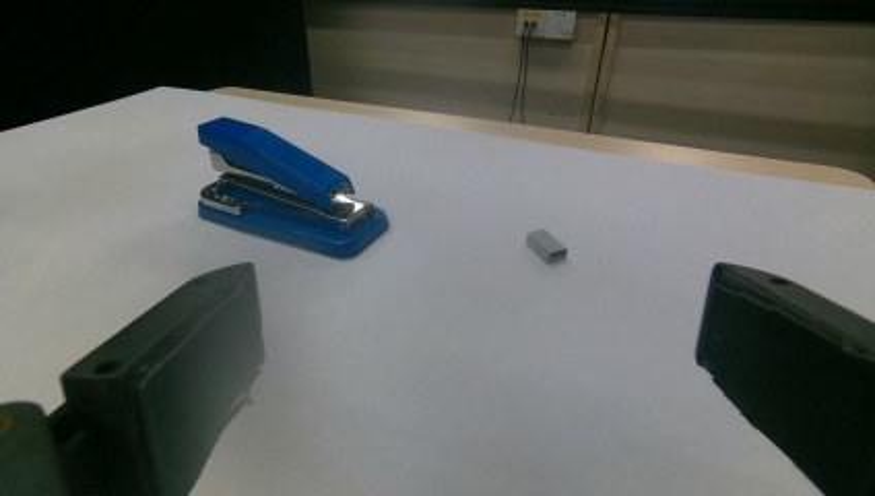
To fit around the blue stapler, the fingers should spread 5.7 centimeters.
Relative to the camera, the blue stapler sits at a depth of 28.5 centimeters.
